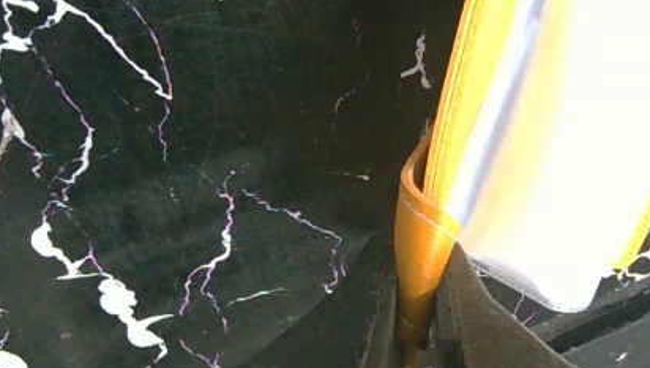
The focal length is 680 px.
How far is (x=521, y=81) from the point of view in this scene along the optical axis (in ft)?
0.566

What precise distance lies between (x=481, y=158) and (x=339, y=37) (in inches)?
1.99

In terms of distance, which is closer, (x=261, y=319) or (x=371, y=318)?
(x=371, y=318)

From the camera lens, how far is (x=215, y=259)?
194 mm

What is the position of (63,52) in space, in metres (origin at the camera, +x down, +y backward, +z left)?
(-0.027, -0.150, 0.053)

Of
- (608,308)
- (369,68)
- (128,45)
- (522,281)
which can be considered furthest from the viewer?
(608,308)

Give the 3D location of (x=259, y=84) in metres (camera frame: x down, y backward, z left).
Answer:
(-0.024, -0.167, 0.015)

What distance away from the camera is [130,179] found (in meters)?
0.172

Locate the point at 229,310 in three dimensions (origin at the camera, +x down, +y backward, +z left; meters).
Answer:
(0.037, -0.207, 0.027)

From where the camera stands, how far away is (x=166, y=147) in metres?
0.170

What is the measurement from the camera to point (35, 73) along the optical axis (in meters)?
0.151

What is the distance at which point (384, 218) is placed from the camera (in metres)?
0.206

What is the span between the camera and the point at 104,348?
20.1cm

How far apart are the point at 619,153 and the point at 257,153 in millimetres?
104

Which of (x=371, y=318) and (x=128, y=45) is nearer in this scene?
(x=371, y=318)

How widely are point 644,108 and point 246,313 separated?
0.433ft

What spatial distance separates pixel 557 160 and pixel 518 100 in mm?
23

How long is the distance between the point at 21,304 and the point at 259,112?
7.7 centimetres

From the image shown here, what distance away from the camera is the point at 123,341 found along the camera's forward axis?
0.201 meters

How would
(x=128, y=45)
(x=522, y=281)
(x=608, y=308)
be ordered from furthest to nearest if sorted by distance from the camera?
1. (x=608, y=308)
2. (x=522, y=281)
3. (x=128, y=45)

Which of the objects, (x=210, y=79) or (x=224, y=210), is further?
(x=224, y=210)

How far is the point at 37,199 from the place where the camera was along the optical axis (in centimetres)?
16.8

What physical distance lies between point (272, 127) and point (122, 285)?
5.9cm
